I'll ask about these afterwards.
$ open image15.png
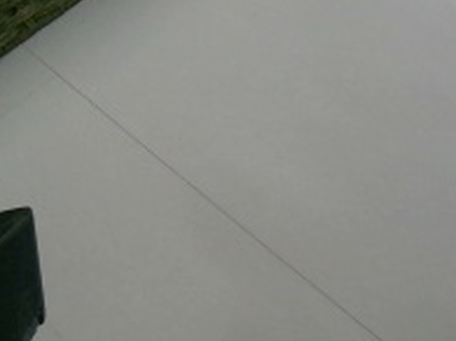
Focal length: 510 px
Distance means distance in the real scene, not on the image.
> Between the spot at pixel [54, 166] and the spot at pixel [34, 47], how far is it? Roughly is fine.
102 mm
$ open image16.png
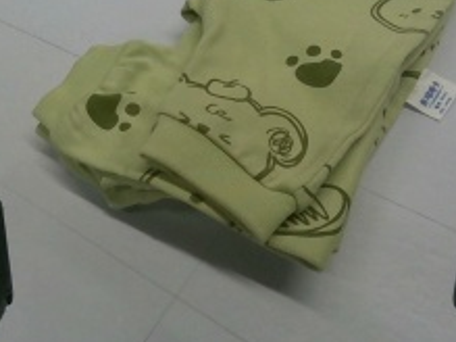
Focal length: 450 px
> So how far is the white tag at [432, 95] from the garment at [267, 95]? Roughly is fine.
95 mm
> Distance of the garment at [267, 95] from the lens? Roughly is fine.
222 mm
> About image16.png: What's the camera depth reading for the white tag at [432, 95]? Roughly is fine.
252 mm
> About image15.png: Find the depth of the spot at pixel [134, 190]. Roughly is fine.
259 mm
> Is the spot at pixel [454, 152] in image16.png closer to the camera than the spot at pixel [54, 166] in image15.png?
Yes
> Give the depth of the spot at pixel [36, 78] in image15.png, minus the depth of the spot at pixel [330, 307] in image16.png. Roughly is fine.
127 mm
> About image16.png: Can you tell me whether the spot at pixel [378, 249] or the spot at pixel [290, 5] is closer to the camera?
The spot at pixel [378, 249]
